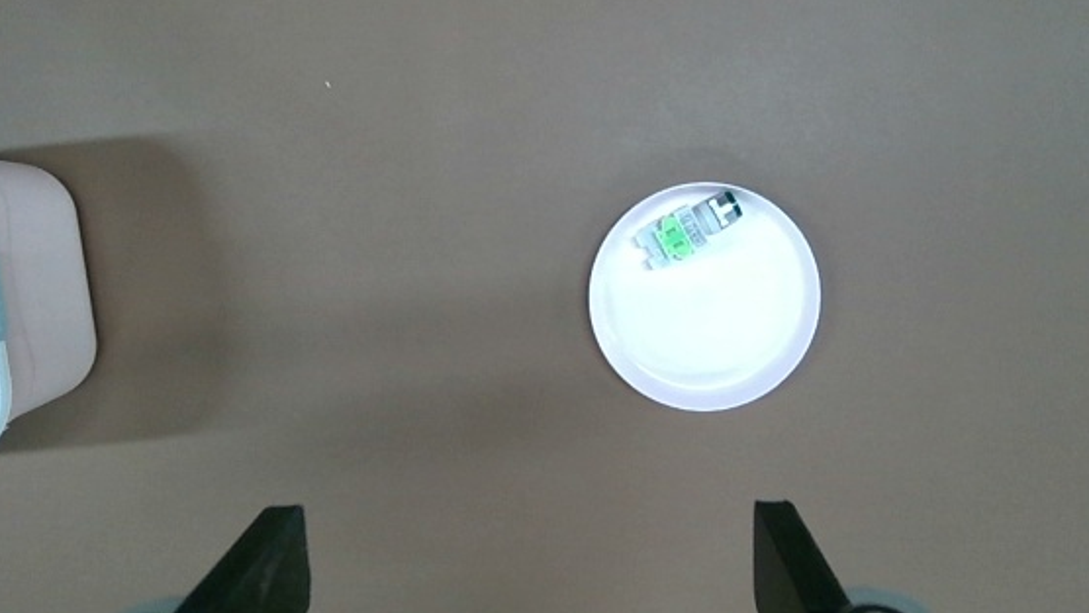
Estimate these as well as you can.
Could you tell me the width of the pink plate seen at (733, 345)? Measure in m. 0.185
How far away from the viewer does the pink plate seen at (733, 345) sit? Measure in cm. 62.0
